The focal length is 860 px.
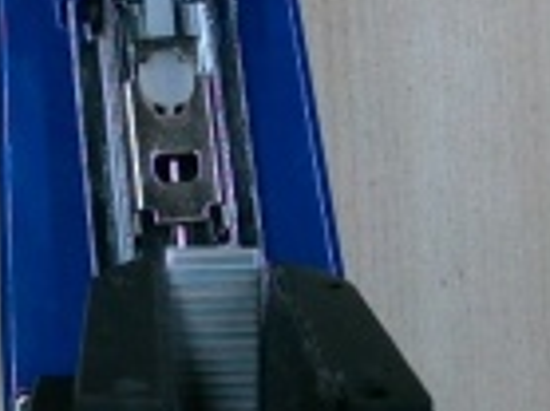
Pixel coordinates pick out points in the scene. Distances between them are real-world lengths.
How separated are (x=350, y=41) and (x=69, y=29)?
0.053m

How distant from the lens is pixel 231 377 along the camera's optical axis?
10.0cm

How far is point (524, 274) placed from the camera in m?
0.161

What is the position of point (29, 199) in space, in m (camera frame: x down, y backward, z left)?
(-0.001, -0.132, 0.038)

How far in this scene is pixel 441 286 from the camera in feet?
0.516

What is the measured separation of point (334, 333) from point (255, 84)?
0.227 ft

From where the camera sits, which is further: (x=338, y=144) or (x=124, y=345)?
(x=338, y=144)

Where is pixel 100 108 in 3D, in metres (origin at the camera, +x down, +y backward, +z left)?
(-0.014, -0.126, 0.026)

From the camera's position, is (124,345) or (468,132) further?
(468,132)

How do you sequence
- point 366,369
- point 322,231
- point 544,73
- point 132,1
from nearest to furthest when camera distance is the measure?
point 366,369
point 132,1
point 322,231
point 544,73

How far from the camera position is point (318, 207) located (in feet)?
0.476

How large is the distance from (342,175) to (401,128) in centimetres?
1.4

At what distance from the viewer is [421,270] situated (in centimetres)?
15.7

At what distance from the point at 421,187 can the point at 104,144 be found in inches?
2.39

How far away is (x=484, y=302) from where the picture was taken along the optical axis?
15.8cm

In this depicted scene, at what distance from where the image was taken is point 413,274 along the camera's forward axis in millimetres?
157

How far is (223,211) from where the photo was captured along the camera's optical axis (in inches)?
3.94

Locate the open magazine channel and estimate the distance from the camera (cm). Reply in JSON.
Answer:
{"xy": [168, 144], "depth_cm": 12.1}
